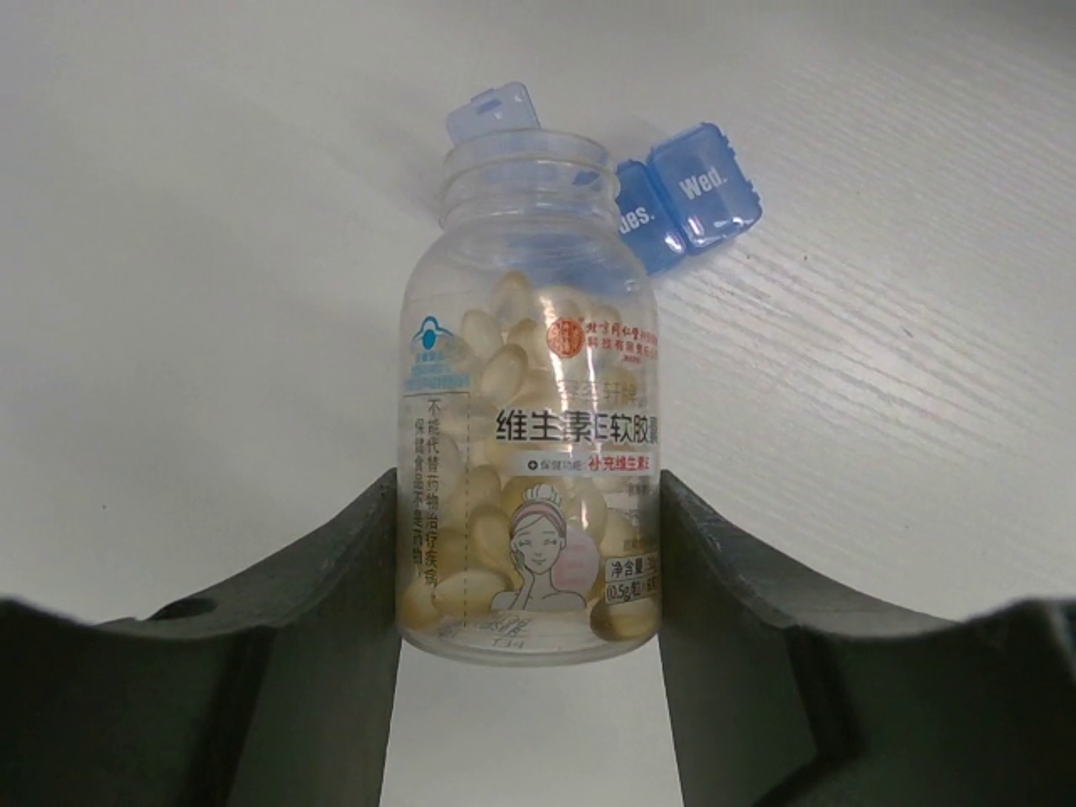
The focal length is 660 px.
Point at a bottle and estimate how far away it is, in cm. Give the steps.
Location: (528, 471)
Edges: (528, 130), (528, 664)
Span in pixels = 664 - 130 = 534 px
Actual span: about 9.3 cm
Distance = focal length * actual span / span in pixels = 660 * 9.3 / 534 = 11.5 cm
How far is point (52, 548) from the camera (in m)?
0.247
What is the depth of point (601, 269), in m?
0.116
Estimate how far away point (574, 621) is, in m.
0.105
